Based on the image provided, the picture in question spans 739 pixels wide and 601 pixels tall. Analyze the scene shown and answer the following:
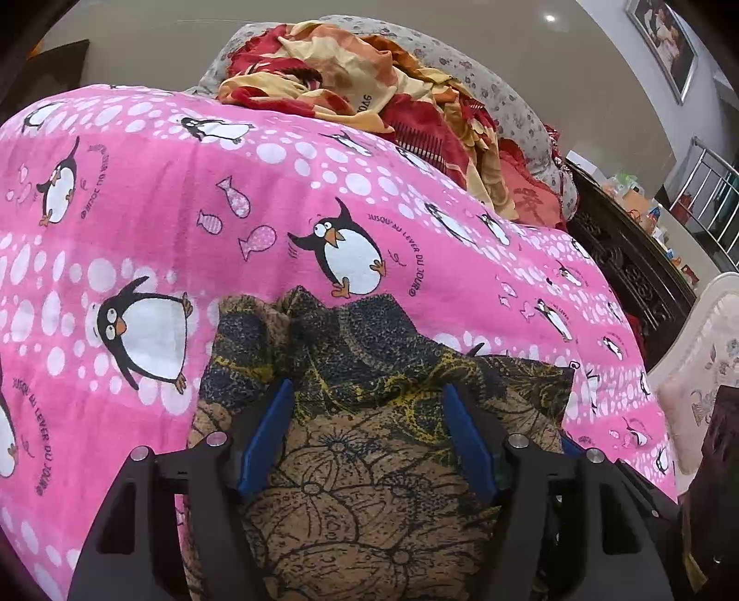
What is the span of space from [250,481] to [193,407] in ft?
0.178

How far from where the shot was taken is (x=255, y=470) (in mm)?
67

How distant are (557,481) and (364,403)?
0.076 meters

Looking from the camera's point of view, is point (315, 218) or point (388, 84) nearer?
point (315, 218)

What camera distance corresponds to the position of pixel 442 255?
170 millimetres

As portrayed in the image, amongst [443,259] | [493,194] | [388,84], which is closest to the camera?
[443,259]

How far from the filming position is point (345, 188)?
0.162 m

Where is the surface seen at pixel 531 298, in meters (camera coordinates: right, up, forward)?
(0.134, 0.010, 0.208)

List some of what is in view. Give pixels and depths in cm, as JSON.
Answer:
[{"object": "pink penguin blanket", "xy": [184, 208], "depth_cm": 10.9}, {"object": "small dark garment", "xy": [369, 416], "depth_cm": 10.6}]

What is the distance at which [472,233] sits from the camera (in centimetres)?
23.8

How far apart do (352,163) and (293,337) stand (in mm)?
135

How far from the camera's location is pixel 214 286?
0.116m

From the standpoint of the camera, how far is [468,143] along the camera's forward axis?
0.575 meters

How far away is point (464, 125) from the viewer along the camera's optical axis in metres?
0.554

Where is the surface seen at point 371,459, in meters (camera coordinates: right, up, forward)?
(0.000, -0.053, 0.092)

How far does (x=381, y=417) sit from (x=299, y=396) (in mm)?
34

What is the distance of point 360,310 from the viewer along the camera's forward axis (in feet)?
0.419

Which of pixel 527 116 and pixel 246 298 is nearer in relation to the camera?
pixel 246 298
